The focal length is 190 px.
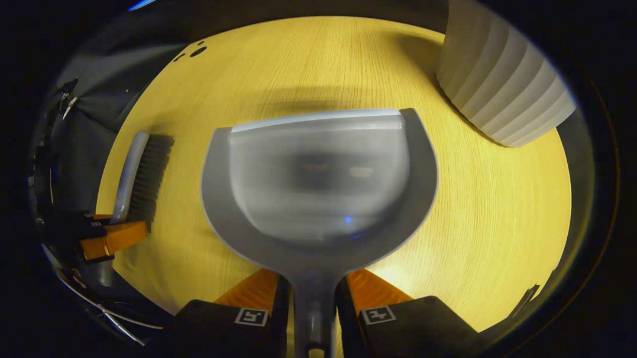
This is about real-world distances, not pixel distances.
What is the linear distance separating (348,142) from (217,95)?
0.633ft

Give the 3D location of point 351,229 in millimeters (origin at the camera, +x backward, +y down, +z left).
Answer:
(-136, 43, -25)

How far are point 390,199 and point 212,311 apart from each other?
142 millimetres

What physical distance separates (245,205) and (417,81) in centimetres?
26.1

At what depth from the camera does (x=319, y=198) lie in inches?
5.72

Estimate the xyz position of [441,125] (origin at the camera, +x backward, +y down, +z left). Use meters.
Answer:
(-0.174, -0.069, -0.141)

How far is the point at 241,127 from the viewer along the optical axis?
0.500 ft

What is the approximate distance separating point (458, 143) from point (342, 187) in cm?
15.0

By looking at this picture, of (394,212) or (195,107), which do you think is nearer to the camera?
(394,212)

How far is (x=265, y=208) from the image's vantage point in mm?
144

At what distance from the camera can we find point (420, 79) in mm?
194

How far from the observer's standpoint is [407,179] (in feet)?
0.462

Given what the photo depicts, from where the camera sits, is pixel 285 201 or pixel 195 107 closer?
pixel 285 201

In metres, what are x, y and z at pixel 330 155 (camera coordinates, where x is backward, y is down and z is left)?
(-0.152, -0.021, -0.010)

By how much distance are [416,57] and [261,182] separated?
0.308m

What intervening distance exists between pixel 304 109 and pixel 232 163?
0.325ft

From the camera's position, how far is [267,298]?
78mm

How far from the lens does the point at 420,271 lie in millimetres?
137

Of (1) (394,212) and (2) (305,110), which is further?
(2) (305,110)

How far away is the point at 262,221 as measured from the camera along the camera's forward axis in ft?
0.462

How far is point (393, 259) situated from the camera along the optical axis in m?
0.143
